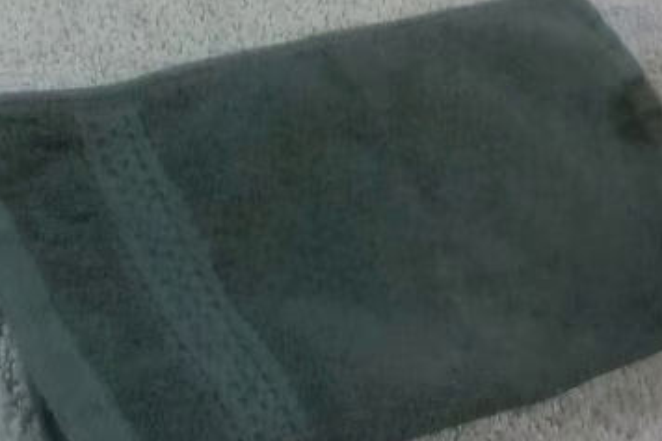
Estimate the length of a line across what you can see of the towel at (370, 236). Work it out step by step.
Real size ≈ 13.7 cm
Edges: (312, 37), (427, 431)
Size in the image = √((427 − 312)² + (431 − 37)²) = 410 px
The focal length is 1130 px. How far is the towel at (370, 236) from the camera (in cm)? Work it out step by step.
Distance from the camera = focal length × real size ÷ size in the image = 1130 × 13.7 ÷ 410 = 37.8 cm
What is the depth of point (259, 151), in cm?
35.3
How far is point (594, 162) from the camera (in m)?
0.404
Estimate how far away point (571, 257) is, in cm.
38.4
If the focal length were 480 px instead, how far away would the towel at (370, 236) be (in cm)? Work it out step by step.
Distance from the camera = focal length × real size ÷ size in the image = 480 × 13.7 ÷ 410 = 16.0 cm
